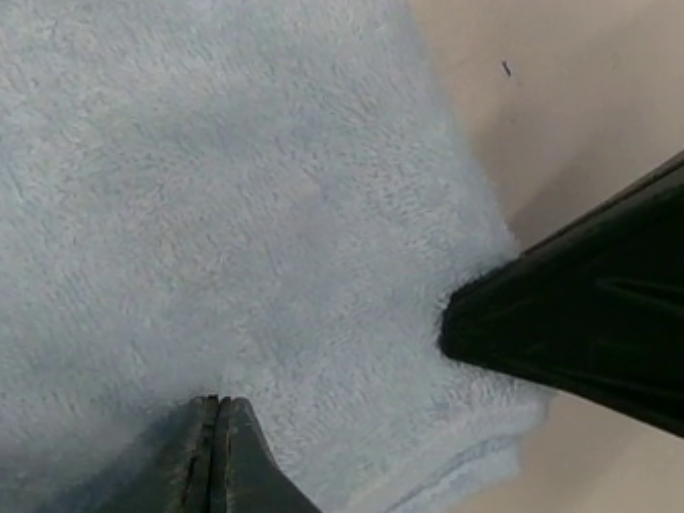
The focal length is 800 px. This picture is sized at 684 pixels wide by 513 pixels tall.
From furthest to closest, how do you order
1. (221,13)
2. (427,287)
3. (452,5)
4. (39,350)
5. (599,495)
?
(599,495) → (452,5) → (427,287) → (221,13) → (39,350)

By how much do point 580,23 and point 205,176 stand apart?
0.128 m

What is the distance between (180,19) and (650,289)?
0.334ft

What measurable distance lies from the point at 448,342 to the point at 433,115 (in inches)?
2.05

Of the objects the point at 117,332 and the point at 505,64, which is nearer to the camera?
the point at 117,332

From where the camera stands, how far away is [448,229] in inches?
7.27

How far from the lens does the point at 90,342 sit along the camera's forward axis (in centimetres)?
13.6

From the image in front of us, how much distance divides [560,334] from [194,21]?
0.312 feet

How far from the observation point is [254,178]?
158 millimetres

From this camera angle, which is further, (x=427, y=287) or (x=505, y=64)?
(x=505, y=64)

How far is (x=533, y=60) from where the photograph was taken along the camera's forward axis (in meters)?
0.216

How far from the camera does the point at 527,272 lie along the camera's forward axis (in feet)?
0.541

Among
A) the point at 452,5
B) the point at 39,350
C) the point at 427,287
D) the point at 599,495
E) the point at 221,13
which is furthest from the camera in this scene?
the point at 599,495

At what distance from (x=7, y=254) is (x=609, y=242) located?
11.0cm

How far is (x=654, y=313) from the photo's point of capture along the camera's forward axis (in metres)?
0.156

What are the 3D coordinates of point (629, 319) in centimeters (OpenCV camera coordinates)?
(5.5, 1.2, 15.8)

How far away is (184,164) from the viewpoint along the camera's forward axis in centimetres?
14.9

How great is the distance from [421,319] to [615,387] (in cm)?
4.2

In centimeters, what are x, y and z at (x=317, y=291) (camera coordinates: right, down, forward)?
(-0.5, 0.7, 16.5)

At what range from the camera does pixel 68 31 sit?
137 mm

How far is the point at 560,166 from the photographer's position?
219mm

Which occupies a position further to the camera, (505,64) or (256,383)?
(505,64)

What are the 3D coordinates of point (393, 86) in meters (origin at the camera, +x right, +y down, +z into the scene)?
(0.011, -0.037, 0.178)
